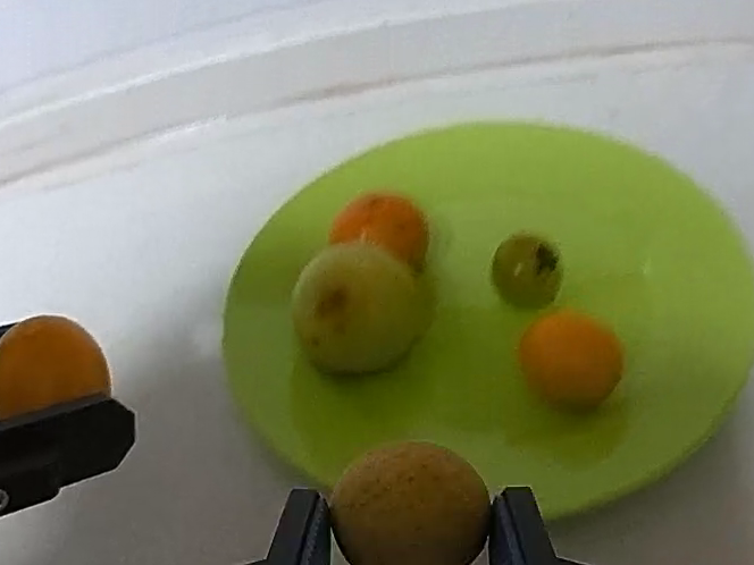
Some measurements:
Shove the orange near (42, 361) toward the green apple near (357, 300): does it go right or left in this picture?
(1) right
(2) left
1
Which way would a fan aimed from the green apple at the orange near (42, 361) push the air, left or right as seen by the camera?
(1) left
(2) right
1
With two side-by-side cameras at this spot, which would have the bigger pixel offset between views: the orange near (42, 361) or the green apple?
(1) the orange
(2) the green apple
1
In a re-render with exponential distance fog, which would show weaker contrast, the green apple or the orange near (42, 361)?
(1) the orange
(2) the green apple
2
